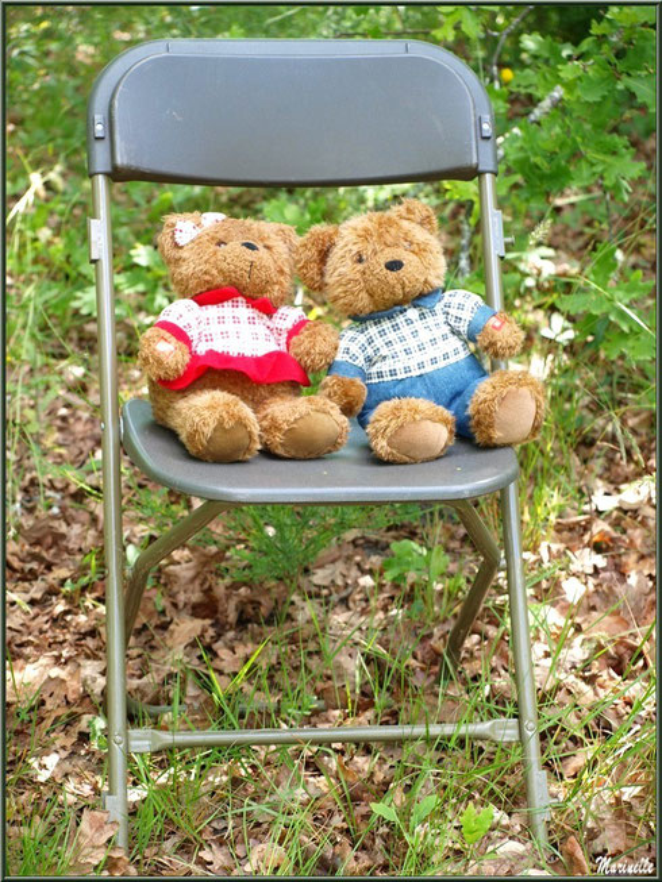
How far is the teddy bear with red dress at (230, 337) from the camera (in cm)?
227.7
